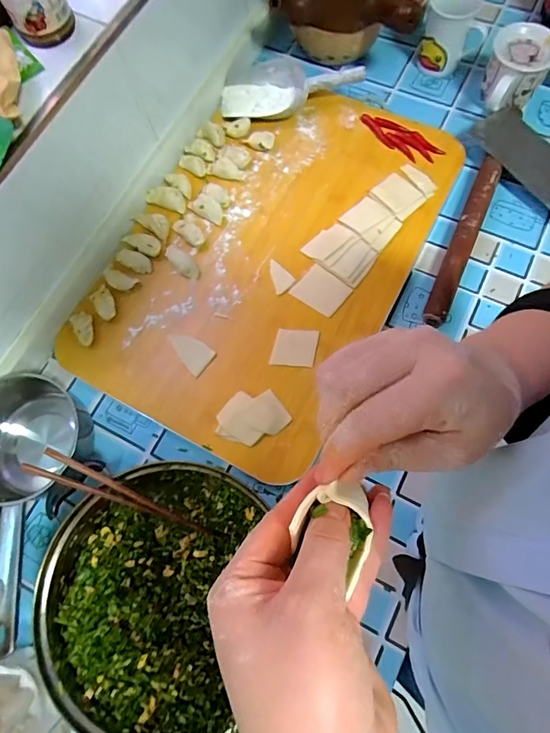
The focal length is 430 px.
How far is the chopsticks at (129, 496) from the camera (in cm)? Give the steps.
Edges: (22, 465), (212, 531)
Real size ≈ 22.1 cm
Size in the image = √((212 − 22)² + (531 − 465)²) = 201 px
Distance from the camera = focal length × real size / size in the image = 430 × 22.1 / 201 = 47.3 cm
